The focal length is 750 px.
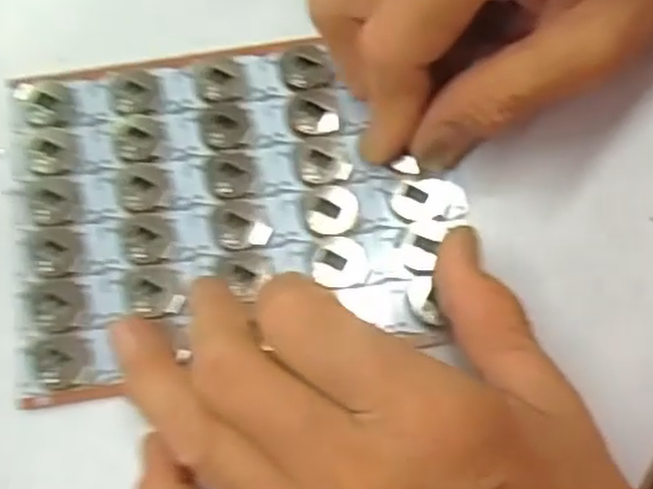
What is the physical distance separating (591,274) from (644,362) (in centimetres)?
3.3

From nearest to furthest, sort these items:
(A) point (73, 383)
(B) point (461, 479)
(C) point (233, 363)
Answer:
(B) point (461, 479) → (C) point (233, 363) → (A) point (73, 383)

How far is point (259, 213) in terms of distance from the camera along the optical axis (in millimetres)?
252

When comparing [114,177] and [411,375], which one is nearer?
[411,375]

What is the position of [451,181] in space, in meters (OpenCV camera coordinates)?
(0.042, -0.021, 0.253)

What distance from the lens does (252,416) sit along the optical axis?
0.19m

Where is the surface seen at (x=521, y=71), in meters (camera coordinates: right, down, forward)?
(0.058, -0.051, 0.221)

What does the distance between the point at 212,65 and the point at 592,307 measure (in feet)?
0.51

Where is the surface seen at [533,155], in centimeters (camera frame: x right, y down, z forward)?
(7.1, -3.0, 25.4)

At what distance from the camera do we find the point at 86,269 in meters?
0.25

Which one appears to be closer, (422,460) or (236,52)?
(422,460)

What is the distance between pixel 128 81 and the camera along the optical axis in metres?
0.27

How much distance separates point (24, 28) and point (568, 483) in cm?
24.3

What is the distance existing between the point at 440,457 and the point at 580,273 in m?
0.10

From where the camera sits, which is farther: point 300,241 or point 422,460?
point 300,241

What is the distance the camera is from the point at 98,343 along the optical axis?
0.24m

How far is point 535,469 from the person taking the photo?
0.17 metres

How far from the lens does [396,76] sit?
21.8 cm

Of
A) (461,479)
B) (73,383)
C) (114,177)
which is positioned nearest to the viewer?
(461,479)

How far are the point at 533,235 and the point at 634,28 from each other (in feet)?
0.24

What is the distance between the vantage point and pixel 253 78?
270 mm

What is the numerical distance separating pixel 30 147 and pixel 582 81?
7.17 inches

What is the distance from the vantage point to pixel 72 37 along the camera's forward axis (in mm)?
282
